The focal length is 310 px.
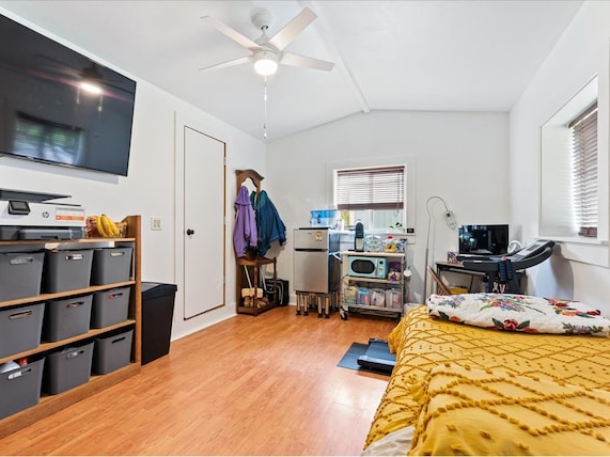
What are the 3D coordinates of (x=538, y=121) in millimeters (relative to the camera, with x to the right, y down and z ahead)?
(1953, -899, 2647)

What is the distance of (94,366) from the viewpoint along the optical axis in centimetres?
208

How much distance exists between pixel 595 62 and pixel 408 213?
2441mm

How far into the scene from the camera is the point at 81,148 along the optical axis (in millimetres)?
2196

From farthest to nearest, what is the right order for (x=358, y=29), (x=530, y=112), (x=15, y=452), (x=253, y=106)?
1. (x=253, y=106)
2. (x=530, y=112)
3. (x=358, y=29)
4. (x=15, y=452)

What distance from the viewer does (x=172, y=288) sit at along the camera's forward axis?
2.68 meters

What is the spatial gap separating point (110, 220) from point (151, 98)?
1285mm

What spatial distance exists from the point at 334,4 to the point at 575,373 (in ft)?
7.79

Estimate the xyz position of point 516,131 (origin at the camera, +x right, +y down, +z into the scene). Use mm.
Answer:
(2243, -1028, 3353)

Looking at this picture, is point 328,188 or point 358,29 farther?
point 328,188

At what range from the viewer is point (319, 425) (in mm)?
1702

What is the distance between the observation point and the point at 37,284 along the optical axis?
1.74 meters

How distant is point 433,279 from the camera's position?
3919mm

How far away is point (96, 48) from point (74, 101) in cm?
50

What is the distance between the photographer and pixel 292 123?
4230 mm

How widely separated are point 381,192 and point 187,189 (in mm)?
2518

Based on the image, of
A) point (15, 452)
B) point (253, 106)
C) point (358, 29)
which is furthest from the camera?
point (253, 106)

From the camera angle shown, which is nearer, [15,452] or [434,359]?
[434,359]

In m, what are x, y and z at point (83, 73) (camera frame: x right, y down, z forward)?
(-1.60, -1.12, 2.15)

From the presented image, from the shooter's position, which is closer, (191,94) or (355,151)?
(191,94)

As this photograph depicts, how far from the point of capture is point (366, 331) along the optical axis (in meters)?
3.37

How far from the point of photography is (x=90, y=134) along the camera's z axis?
224cm

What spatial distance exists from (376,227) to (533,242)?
6.02 feet
